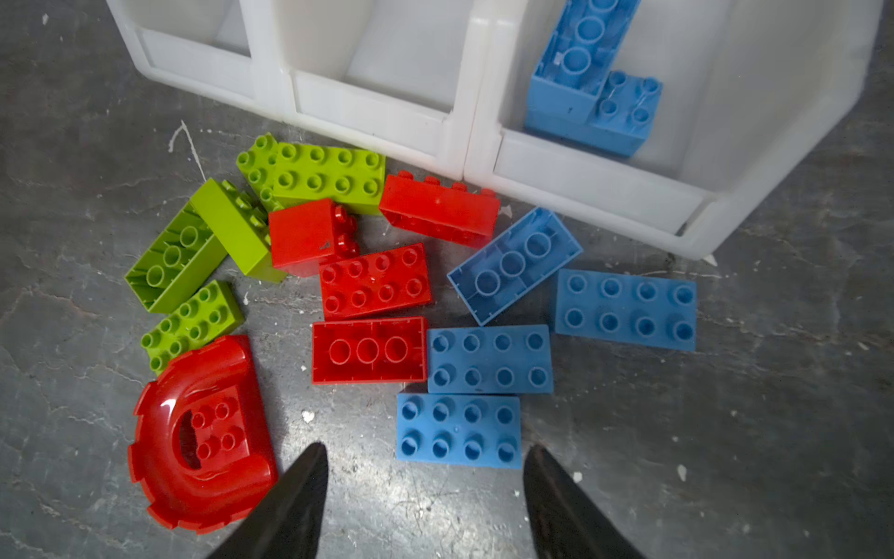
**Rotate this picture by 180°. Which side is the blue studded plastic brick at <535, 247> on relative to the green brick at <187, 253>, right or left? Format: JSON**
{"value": "left"}

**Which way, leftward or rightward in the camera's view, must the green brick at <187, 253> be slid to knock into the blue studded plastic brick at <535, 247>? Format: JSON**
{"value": "rightward"}

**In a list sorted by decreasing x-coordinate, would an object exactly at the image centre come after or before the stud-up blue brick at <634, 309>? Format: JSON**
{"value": "after"}

